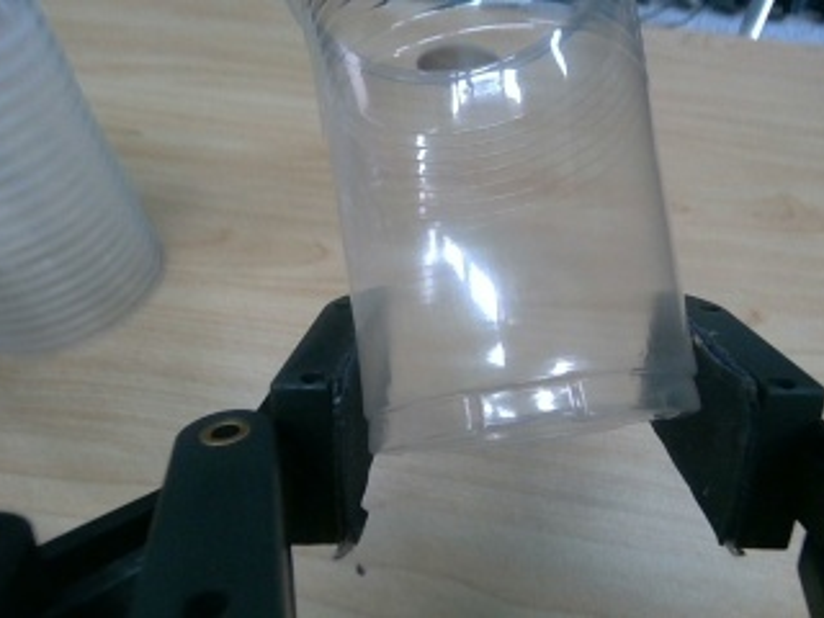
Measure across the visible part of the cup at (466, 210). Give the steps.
Actual size ≈ 4.8 cm
Edges: (344, 231), (659, 179)
Apparent size = √((659 − 344)² + (231 − 179)²) = 319 px
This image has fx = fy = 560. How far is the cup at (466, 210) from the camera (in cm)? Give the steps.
Distance = focal length × actual size ÷ apparent size = 560 × 4.8 ÷ 319 = 8.4 cm
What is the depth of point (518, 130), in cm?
7.8
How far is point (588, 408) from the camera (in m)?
0.07
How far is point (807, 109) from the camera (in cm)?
30.5
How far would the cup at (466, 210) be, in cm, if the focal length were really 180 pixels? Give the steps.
Distance = focal length × actual size ÷ apparent size = 180 × 4.8 ÷ 319 = 2.7 cm
